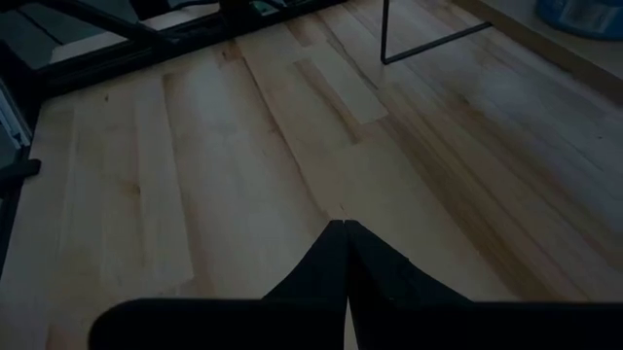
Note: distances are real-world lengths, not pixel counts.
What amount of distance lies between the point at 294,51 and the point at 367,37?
0.12m

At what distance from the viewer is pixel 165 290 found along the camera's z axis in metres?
0.30

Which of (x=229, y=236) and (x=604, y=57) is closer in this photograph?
(x=604, y=57)

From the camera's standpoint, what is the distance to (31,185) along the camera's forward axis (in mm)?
406

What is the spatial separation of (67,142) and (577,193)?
63.2 cm

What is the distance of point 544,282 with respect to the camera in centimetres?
26.4

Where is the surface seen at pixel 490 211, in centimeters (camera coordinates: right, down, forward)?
(17.4, 3.5, 30.8)

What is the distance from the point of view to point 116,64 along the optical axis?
52.9cm

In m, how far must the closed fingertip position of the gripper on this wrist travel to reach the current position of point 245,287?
0.21

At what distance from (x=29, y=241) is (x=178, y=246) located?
7.15 inches

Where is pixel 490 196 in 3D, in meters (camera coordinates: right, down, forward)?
(0.179, 0.022, 0.318)

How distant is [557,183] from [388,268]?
0.34m

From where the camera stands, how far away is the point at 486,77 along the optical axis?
0.43 metres

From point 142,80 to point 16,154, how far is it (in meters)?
0.20

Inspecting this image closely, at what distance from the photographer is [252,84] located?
0.48 m

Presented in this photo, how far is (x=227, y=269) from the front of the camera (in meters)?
0.30

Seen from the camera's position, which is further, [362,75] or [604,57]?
[362,75]

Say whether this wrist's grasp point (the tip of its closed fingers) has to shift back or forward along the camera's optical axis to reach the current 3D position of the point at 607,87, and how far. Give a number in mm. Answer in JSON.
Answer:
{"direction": "forward", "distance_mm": 89}

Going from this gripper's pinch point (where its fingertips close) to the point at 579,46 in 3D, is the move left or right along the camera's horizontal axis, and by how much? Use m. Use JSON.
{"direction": "right", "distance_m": 0.174}

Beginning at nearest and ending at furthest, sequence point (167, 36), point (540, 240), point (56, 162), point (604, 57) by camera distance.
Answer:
point (604, 57)
point (540, 240)
point (56, 162)
point (167, 36)

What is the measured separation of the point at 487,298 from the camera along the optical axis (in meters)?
0.26

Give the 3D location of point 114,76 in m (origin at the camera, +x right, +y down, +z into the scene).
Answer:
(-0.339, -0.169, 0.534)

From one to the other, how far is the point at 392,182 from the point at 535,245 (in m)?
0.14

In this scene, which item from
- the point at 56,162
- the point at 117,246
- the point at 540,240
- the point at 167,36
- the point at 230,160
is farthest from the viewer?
the point at 167,36

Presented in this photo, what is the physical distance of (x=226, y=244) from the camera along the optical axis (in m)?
0.32

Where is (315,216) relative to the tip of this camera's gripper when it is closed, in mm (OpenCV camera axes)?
(-8, 24, 219)
